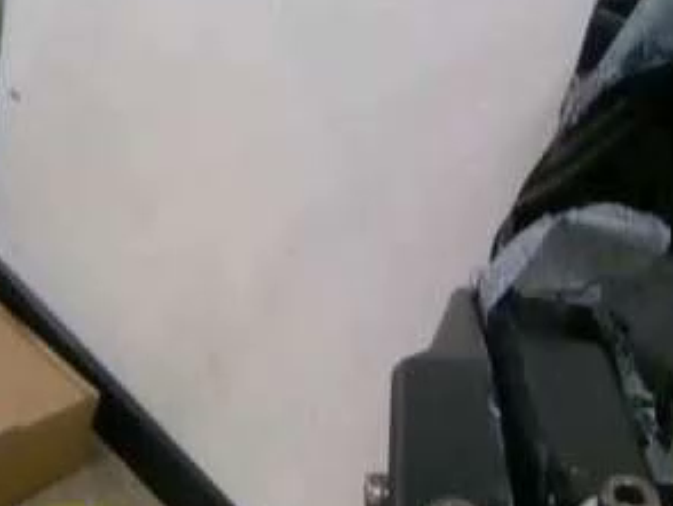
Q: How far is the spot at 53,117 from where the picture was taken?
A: approx. 778mm
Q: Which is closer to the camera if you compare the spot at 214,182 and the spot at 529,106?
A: the spot at 529,106
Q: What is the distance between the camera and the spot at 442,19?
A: approx. 500mm
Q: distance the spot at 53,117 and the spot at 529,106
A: approx. 509mm
